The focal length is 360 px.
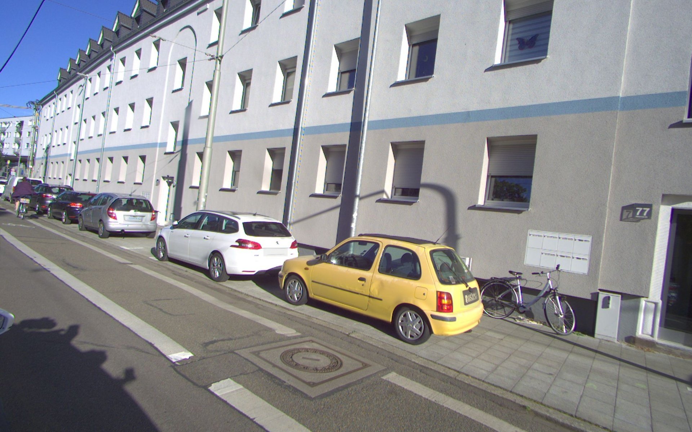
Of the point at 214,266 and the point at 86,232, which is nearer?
the point at 214,266

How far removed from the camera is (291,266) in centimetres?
650

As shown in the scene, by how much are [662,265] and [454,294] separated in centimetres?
412

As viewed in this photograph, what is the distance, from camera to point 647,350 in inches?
236

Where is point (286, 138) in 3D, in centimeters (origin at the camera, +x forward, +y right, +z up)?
(1209, -208, 287)

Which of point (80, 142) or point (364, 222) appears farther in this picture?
point (80, 142)

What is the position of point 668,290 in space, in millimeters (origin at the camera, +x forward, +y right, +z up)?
(6160, 5557, -1084)

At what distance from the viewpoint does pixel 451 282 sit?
16.0 ft

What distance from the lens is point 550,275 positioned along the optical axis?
267 inches

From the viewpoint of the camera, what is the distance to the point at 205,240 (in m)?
8.02

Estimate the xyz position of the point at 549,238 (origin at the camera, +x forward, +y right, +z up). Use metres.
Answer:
(7.00, 3.97, -0.24)

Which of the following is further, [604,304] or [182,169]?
[182,169]

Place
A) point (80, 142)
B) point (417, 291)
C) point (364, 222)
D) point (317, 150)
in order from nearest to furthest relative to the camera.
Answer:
point (417, 291)
point (364, 222)
point (317, 150)
point (80, 142)

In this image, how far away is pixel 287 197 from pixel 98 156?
20113 millimetres

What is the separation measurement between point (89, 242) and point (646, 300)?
1494 cm

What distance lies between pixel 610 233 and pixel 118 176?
24450 millimetres

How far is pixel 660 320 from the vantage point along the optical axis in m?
6.05

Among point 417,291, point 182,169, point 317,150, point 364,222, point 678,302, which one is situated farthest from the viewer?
point 182,169

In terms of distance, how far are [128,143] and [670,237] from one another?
79.9 feet

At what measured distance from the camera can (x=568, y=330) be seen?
21.9 ft

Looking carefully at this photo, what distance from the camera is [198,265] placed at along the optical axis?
8.18m

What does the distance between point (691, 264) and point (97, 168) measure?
30642 millimetres

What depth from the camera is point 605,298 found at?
6324mm
